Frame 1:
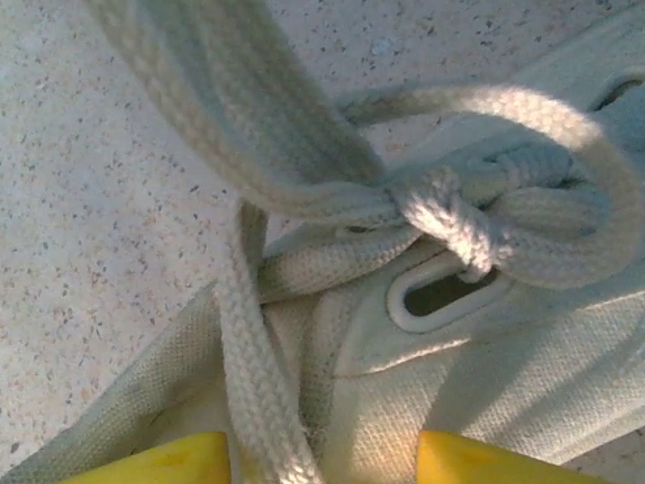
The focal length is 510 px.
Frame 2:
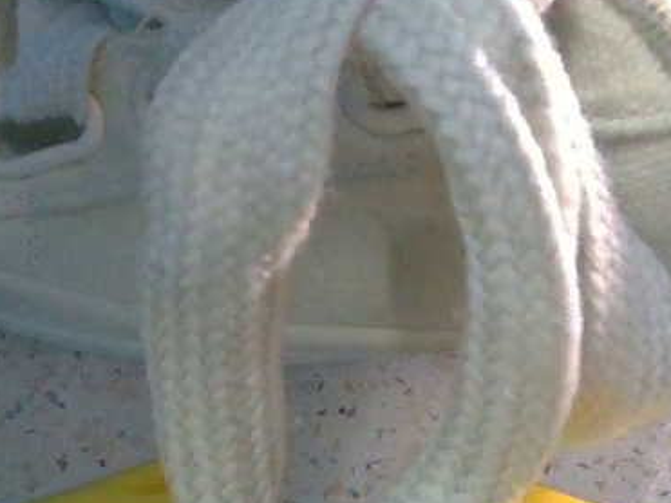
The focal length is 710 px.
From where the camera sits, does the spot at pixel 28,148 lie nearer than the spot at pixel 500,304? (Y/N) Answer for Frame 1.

N

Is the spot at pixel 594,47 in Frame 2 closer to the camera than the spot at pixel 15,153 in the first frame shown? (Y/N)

Y

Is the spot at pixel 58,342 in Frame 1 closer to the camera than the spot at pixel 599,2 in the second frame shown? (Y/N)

N

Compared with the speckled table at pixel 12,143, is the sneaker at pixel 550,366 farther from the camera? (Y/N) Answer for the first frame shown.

N

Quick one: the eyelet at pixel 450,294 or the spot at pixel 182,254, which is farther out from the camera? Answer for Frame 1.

The spot at pixel 182,254

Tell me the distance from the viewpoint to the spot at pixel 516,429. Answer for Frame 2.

6.1 centimetres

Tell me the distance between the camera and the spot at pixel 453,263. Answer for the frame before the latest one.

9.2 centimetres

